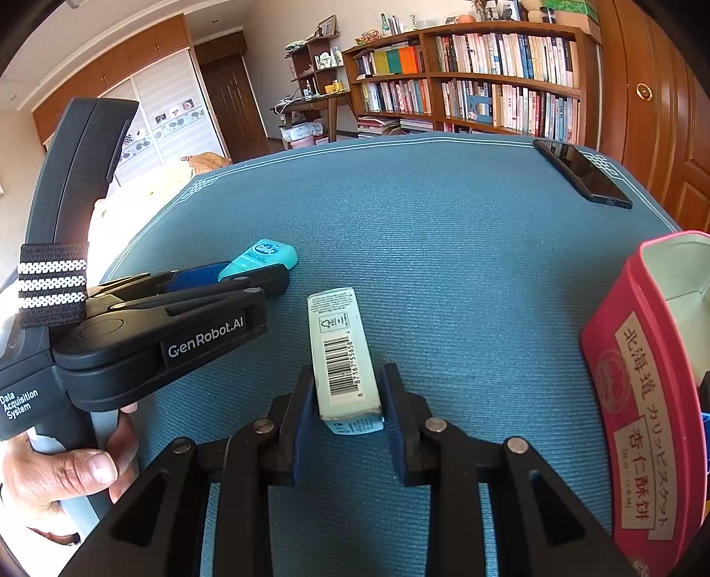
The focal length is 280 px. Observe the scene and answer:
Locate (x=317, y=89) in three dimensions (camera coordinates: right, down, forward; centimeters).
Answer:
(-32.1, -180.9, 202.6)

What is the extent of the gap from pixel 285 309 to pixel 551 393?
153mm

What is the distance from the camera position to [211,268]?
0.17 m

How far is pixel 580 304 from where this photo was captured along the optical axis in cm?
12.3

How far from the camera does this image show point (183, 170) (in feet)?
3.32

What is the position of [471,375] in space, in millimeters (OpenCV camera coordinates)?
(53, 39, 114)

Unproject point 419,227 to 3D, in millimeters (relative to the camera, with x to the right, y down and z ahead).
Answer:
(48, -45, 198)

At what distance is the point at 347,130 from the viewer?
199.2cm

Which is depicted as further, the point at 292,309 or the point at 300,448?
the point at 292,309

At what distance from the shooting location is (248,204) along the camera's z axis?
0.30 m

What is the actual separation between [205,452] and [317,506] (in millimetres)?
55

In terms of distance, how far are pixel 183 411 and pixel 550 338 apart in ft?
0.67

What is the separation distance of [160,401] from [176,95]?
148.38 inches

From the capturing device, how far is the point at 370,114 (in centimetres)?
163.2

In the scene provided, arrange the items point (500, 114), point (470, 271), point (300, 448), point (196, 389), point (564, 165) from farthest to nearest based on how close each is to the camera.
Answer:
point (500, 114) → point (564, 165) → point (470, 271) → point (196, 389) → point (300, 448)

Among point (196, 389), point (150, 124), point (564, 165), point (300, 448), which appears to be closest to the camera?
point (300, 448)

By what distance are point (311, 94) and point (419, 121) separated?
1.38m

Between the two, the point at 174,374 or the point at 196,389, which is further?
the point at 196,389

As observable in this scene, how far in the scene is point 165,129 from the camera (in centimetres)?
235.4

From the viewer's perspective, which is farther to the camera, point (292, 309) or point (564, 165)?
point (564, 165)

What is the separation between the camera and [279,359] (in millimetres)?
140

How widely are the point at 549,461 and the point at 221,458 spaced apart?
12.2cm

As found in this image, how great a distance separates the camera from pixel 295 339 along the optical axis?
0.15m
